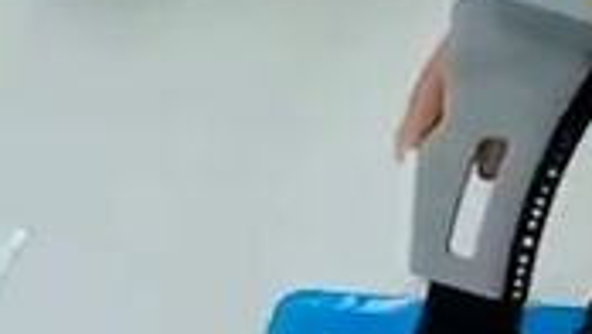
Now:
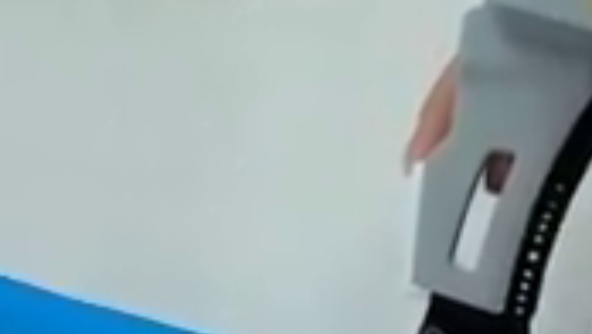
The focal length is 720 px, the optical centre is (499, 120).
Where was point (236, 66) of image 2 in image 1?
hidden
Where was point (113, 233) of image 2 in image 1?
[400, 256]
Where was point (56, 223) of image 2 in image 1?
[336, 255]
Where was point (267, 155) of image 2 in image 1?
hidden
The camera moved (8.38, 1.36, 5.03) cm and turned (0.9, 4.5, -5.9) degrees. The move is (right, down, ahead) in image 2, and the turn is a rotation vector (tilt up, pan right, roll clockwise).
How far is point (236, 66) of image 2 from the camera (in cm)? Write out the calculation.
In image 1: hidden, so can't triangulate
Depth by eye ≈ 36.3 cm
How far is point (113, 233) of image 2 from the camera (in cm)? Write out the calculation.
In image 1: (400, 256)
Lens distortion: too large to triangulate
Depth by eye ≈ 26.6 cm
